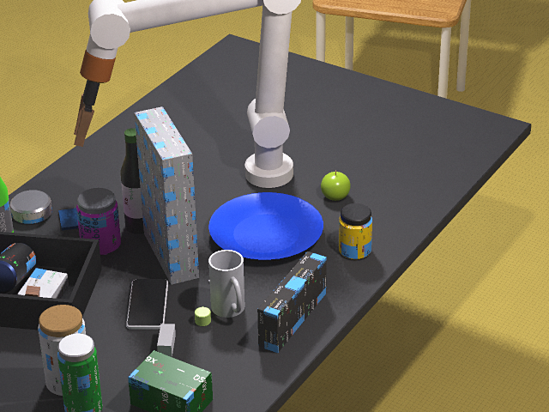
How far away does the can at (15, 265) sit from the point where this was shot in meters?
2.76 meters
How far away does the spot at pixel (87, 259) sit from the point where this was shot in meters?
2.79 meters
How far away does the jar at (79, 374) sit from the point where this was shot in meters?
2.46 meters
How far away does the spot at pixel (115, 350) sit from the point where this was shot in meters?
2.69 meters
How far away does the spot at pixel (425, 3) sit from the point where this was shot in meters?
4.26 meters
How far away does the spot at pixel (445, 316) sit from the point where this was shot in meters?
3.79 meters
Give me the range from the camera to the spot at pixel (359, 385). I need it in meters.
3.58 meters
what's the real distance the can at (15, 265) to the jar at (79, 374)
I need it in meters.
0.38 meters
